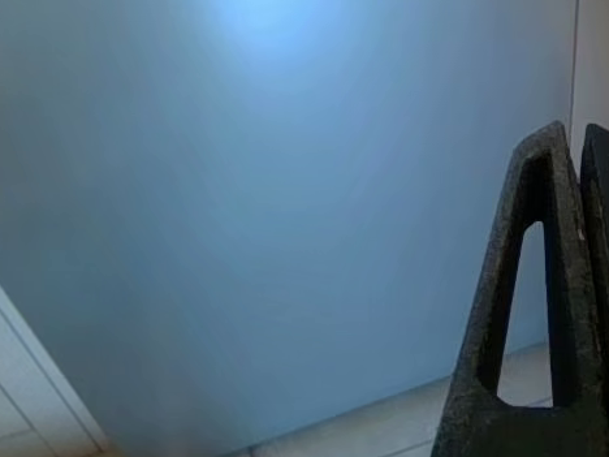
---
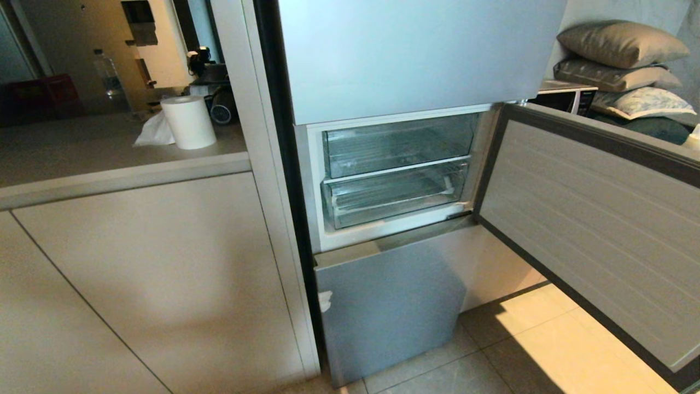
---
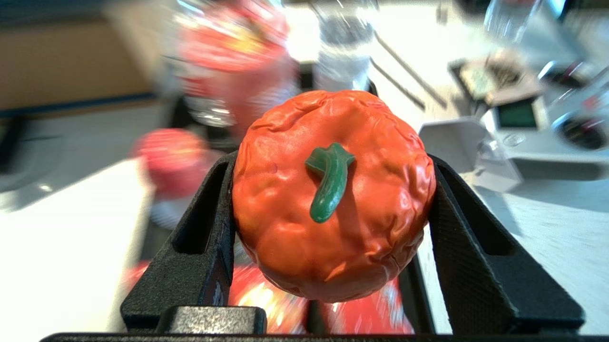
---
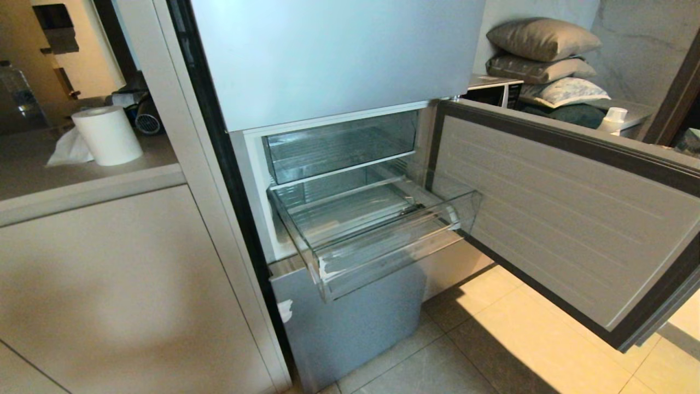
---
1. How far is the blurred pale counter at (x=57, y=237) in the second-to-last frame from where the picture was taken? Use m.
0.376 metres.
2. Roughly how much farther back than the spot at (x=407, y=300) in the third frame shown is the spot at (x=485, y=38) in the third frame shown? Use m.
0.197 metres.
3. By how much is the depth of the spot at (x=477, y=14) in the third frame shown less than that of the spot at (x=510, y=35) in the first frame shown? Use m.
0.291 metres.
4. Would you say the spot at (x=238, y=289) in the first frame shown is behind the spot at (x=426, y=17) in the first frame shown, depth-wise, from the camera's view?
Yes.
